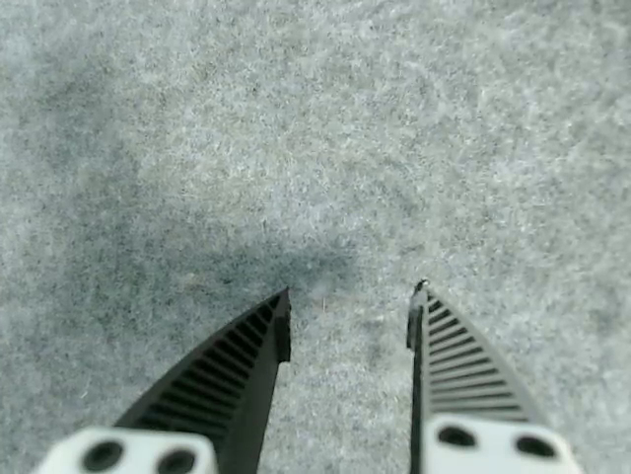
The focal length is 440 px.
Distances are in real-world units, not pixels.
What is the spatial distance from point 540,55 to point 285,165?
3.65 inches

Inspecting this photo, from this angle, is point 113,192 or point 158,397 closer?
point 158,397

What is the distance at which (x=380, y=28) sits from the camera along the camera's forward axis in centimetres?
15.8

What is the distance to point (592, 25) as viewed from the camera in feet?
0.473

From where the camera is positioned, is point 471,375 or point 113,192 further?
point 113,192

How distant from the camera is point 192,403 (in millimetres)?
87

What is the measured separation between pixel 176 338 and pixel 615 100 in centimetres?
17.1

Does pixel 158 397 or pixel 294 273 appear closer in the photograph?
pixel 158 397

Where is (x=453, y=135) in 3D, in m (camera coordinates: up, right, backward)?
(0.035, 0.047, -0.152)

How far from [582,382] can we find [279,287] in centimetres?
10.3

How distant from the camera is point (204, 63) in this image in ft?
0.558

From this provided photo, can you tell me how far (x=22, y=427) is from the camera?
180mm

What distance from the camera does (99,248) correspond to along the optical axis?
0.579ft

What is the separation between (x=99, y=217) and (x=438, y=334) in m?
0.139

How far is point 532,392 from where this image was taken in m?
0.144

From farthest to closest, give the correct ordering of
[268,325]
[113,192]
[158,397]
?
[113,192] → [268,325] → [158,397]

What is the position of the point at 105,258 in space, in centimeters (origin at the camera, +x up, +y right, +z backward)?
(-0.8, -8.3, -17.6)

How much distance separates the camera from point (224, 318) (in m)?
0.165

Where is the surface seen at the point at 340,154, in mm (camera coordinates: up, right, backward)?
(30, 9, -159)

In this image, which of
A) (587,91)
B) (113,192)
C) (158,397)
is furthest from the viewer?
(113,192)

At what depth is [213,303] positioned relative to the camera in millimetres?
166

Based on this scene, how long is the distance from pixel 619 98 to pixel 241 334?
0.138 meters

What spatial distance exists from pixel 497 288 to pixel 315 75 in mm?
97
